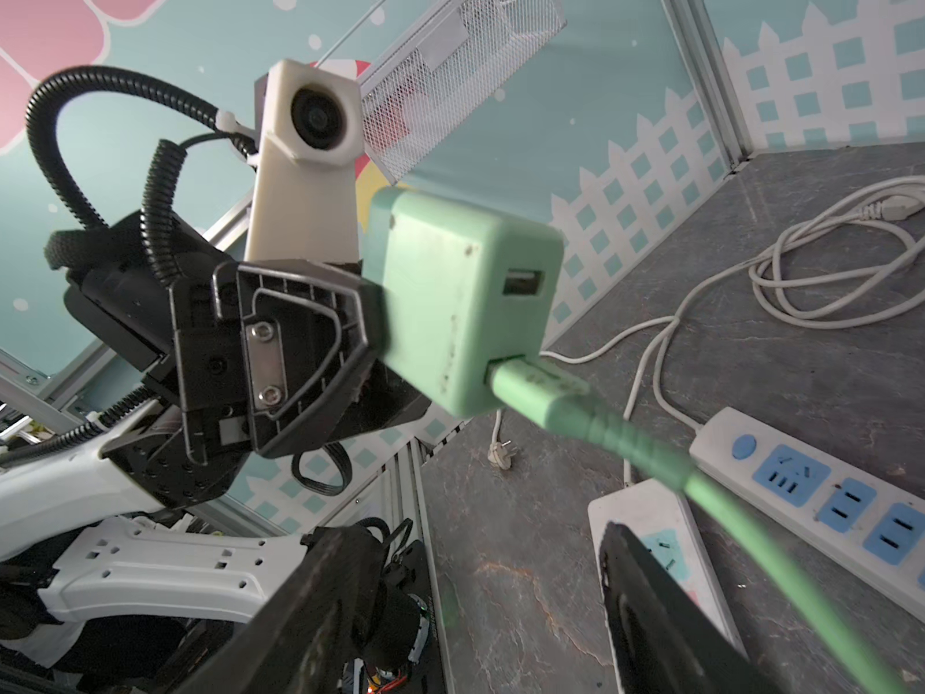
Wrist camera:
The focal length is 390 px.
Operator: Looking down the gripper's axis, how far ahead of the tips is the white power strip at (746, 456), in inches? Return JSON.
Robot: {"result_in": 6.3}
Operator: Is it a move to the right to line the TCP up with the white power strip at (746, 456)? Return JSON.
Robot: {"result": true}
